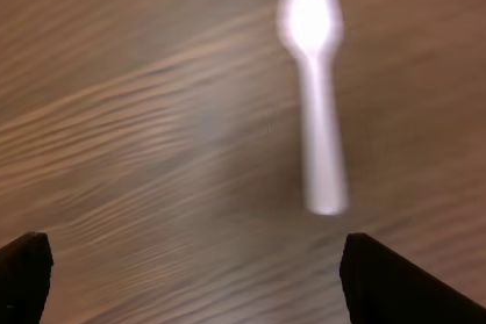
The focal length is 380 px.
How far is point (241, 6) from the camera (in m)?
0.269
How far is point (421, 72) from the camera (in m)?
0.251
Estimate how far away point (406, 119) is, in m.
0.254
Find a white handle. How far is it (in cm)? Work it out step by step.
Position in the image: (326, 195)
Endpoints: (317, 57), (327, 214)
Size in pixels = √((327 − 317)² + (214 − 57)²) = 157 px
True size ≈ 10.8 cm
Distance from the camera = focal length × true size ÷ size in pixels = 380 × 10.8 ÷ 157 = 26.1 cm
